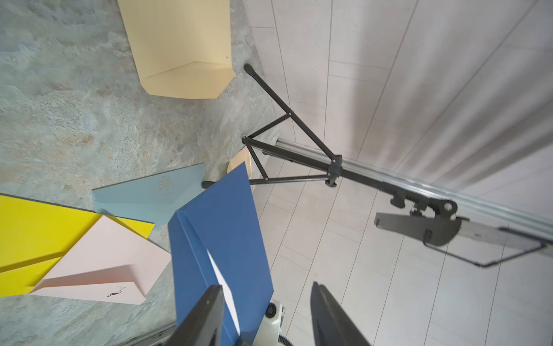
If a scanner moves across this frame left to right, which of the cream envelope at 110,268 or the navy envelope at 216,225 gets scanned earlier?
the cream envelope
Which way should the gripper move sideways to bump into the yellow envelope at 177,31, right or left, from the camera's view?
left
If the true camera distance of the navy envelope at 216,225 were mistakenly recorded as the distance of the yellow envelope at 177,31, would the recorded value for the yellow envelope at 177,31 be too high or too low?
too low
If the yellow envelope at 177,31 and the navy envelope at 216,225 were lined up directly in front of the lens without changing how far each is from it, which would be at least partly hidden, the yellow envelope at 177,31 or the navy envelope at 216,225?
the yellow envelope
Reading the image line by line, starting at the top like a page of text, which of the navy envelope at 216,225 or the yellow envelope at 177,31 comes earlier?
the yellow envelope
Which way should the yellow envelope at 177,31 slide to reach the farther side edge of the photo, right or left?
right
